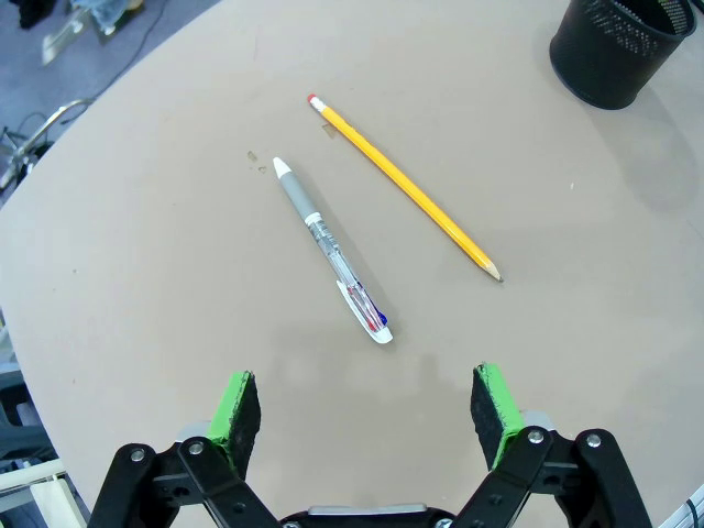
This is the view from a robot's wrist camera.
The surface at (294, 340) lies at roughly 250 millimetres from the camera.
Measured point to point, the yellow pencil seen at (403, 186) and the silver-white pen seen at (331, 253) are 62 millimetres apart.
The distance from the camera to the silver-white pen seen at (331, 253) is 247 millimetres.
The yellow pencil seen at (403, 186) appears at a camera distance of 246 millimetres.
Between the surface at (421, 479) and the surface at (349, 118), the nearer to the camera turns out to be the surface at (421, 479).
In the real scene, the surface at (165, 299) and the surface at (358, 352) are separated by 145 millimetres, point to point.
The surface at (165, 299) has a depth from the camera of 268 millimetres.
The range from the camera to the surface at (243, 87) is 279 millimetres.
